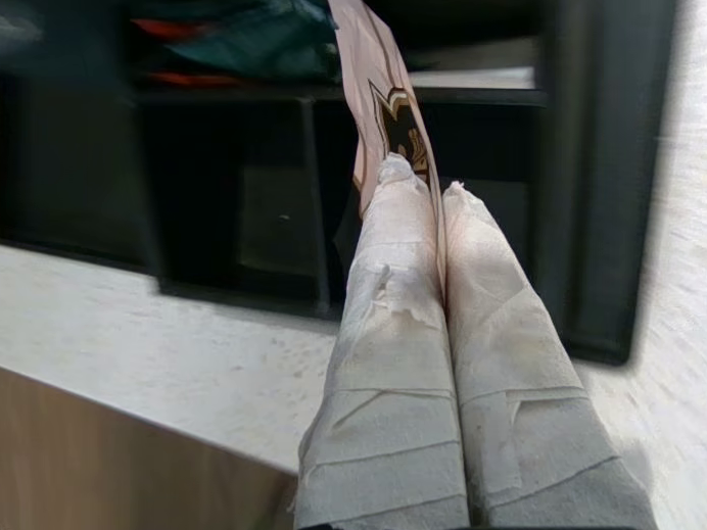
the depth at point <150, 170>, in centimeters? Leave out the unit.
25.3

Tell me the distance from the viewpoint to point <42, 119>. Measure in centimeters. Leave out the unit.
36.6

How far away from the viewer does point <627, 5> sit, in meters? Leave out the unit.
0.232

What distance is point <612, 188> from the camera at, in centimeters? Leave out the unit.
24.3

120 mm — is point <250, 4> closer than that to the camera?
no

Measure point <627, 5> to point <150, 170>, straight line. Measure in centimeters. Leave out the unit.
18.7

